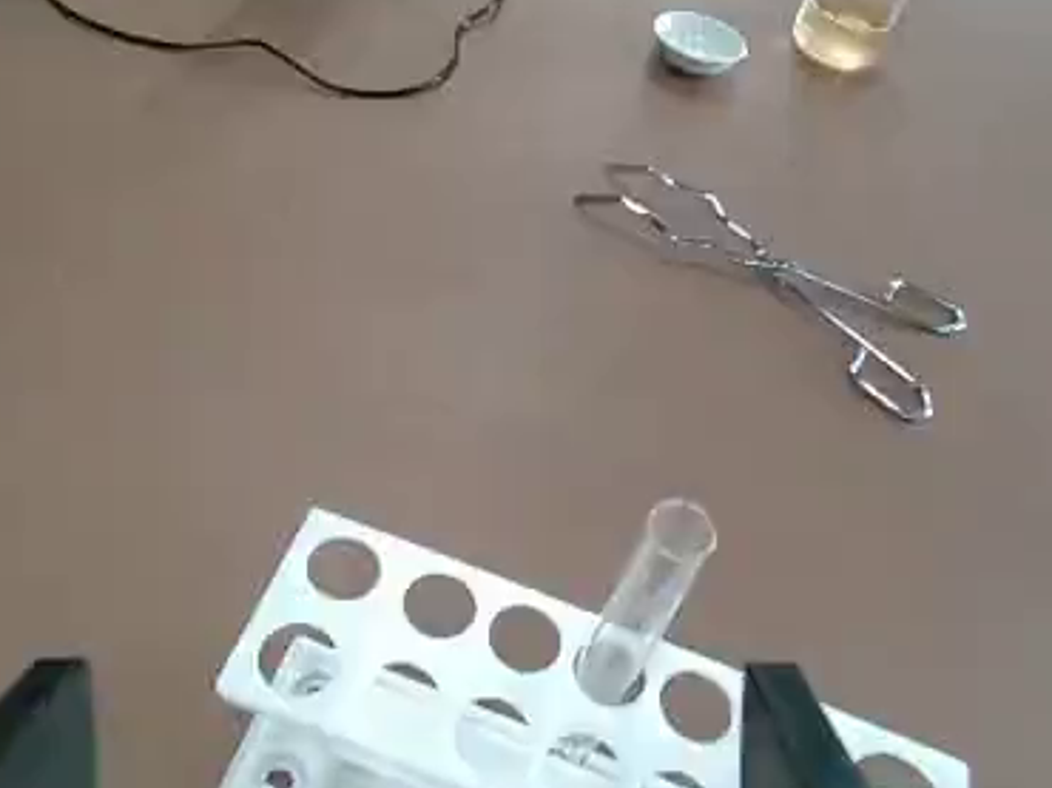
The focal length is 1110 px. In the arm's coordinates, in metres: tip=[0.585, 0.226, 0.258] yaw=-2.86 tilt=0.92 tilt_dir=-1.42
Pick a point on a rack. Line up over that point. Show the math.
Rack: at (425, 735)
Where the gripper would land: below the picture
Gap right in the picture: about 0.016 m
Gap up in the picture: about 0.064 m
Picture right, in the arm's axes = (cos(yaw), sin(yaw)) = (cos(-2.86), sin(-2.86)) = (-0.961, -0.278)
Picture up, in the arm's axes = (-sin(yaw), cos(yaw)) = (0.278, -0.961)
Move = gap right * picture right + gap up * picture up = 0.016 * (-0.961, -0.278) + 0.064 * (0.278, -0.961) = (0.002, -0.066) m
Goal = tip + move = (0.585, 0.226) + (0.002, -0.066) = (0.587, 0.160) m
Distance to move = sqrt(0.002^2 + (-0.066)^2) = 0.066 m
Lined up to begin with (within 0.02 m)? 0.066 >= 0.02, so no
